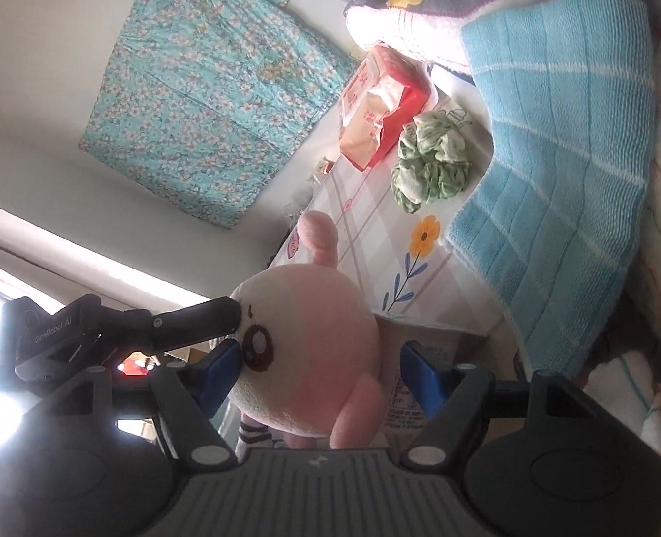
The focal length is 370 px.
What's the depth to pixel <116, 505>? 3.9 centimetres
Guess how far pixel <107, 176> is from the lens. 187.7 centimetres
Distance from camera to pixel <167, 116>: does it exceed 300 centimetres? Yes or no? no
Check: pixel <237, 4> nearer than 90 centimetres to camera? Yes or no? no
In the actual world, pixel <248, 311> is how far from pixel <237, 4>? 175.5 centimetres
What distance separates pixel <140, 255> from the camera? 170.2 centimetres
